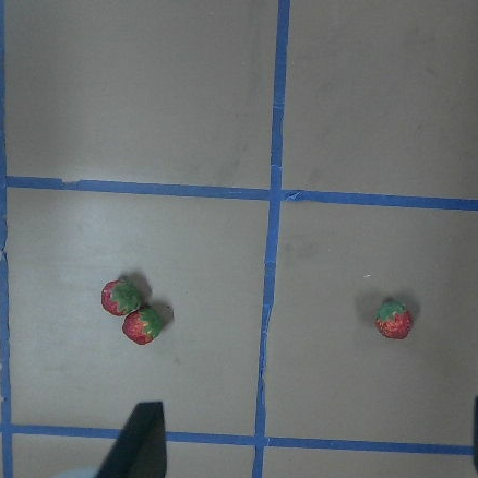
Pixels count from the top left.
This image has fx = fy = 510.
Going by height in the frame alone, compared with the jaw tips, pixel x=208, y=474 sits lower.
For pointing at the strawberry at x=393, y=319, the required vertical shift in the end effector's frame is down.
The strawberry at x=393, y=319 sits 12 in from the gripper's fingertips.
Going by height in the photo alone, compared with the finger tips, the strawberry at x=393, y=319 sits higher.
